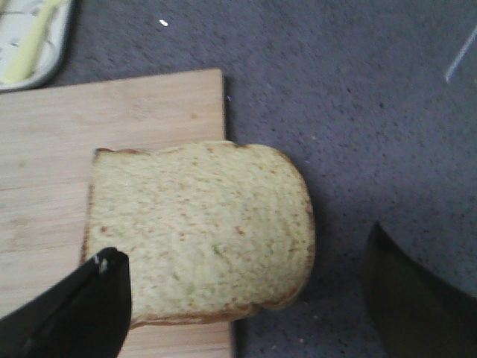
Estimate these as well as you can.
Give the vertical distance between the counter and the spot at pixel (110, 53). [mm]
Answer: 0
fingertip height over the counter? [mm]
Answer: 135
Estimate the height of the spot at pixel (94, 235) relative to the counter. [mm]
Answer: 30
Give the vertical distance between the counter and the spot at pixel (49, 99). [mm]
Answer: 17
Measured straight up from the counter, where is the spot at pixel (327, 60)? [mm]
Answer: 0
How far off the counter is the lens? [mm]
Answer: 255
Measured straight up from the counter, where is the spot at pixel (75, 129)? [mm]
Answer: 16
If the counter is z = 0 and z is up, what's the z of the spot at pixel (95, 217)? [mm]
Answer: 30
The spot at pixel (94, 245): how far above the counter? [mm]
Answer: 31
